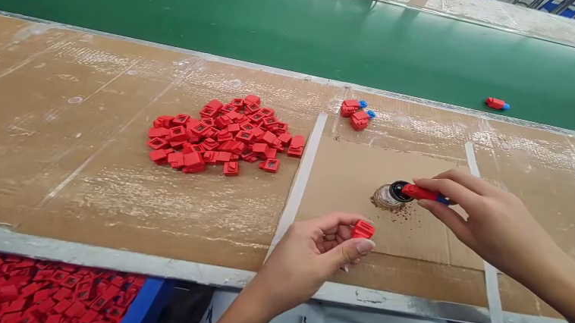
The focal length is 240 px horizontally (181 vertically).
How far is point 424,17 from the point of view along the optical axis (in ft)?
2.318

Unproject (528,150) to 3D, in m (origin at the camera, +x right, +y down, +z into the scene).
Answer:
(0.459, -0.021, 0.398)

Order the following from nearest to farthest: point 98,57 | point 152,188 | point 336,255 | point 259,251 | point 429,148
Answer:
point 336,255
point 259,251
point 152,188
point 429,148
point 98,57

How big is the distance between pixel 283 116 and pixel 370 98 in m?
0.181

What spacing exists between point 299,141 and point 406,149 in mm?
179

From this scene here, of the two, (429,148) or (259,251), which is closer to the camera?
(259,251)

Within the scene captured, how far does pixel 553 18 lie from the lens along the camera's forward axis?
78.3cm

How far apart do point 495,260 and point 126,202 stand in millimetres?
388

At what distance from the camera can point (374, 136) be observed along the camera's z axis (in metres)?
0.391

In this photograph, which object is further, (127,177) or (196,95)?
(196,95)

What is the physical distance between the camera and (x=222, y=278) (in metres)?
0.303

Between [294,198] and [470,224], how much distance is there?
19.8 centimetres

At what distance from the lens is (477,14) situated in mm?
712

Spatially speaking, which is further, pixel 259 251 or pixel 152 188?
pixel 152 188

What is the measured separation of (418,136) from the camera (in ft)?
1.295

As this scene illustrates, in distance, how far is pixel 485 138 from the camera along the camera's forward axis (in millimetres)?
403

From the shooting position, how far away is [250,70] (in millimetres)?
452

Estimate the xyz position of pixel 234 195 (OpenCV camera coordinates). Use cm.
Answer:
(-6.4, 5.4, 34.0)

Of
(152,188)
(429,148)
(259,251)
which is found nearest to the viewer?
(259,251)

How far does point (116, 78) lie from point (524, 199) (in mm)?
716

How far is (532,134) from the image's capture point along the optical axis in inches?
16.60

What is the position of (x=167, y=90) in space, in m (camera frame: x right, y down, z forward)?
(-0.199, -0.159, 0.419)

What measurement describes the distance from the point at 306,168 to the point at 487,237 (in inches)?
8.73
